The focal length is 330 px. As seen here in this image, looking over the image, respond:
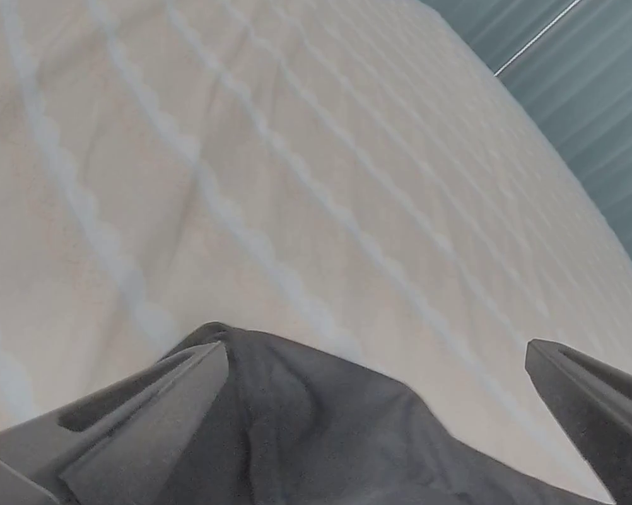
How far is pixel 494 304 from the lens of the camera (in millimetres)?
305

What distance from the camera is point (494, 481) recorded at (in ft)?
0.670

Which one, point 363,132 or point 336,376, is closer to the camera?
point 336,376

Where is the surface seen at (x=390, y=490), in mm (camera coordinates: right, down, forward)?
(36, 137, 166)

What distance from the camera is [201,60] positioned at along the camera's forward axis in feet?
0.806

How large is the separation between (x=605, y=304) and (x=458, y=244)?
473mm

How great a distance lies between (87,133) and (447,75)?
627 mm

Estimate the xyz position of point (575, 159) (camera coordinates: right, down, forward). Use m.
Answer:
(1.067, -0.349, 1.050)

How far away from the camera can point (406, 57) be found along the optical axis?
0.488m

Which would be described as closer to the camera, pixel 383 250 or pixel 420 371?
pixel 420 371

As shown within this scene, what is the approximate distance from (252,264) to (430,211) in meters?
0.197

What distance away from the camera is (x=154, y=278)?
17.0cm

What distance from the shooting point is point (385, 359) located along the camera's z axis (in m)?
0.219

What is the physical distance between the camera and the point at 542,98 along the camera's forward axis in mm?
1003

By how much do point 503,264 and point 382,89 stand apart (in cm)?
26.9

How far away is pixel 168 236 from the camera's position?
7.18 inches

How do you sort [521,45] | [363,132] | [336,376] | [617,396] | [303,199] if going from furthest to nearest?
[521,45] → [363,132] → [303,199] → [336,376] → [617,396]

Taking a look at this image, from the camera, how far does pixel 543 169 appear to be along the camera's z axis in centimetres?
63.9

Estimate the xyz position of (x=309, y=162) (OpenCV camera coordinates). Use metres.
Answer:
(-0.006, -0.072, 0.261)

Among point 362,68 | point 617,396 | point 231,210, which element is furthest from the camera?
point 362,68

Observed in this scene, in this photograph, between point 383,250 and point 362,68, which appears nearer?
point 383,250

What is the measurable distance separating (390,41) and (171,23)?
1.285 feet

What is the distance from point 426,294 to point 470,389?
0.087m
